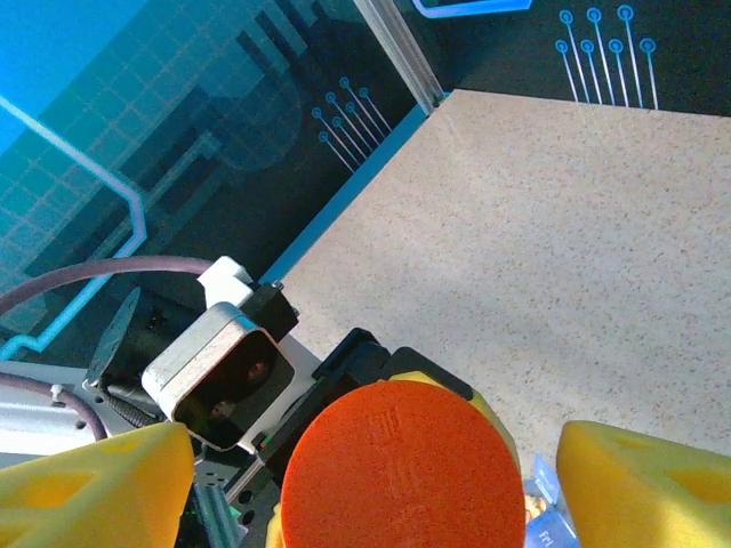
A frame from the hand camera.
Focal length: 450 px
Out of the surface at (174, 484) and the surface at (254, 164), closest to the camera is the surface at (174, 484).
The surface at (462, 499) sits eight centimetres from the camera.
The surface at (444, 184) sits sixty-eight centimetres from the camera.
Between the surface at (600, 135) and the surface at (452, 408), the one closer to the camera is the surface at (452, 408).
